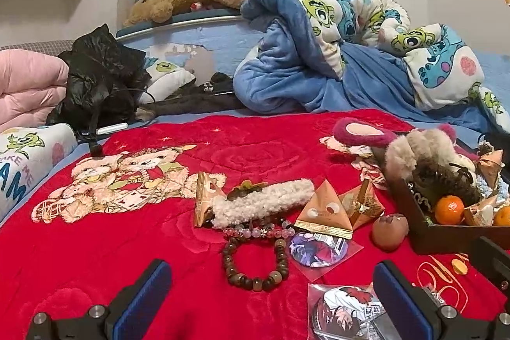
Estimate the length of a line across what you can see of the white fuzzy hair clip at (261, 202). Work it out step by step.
Real size ≈ 2.6 cm
Endpoints: (259, 191), (265, 216)
Size in pixels = √((265 - 259)² + (216 - 191)²) = 26 px
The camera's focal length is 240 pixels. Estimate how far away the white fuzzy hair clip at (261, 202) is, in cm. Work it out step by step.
Depth = focal length × real size / size in pixels = 240 × 2.6 / 26 = 24.0 cm
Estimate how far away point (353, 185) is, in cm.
32.2
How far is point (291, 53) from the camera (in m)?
0.748
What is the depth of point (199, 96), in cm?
93.2
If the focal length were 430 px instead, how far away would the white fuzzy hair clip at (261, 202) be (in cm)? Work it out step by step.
Depth = focal length × real size / size in pixels = 430 × 2.6 / 26 = 43.0 cm
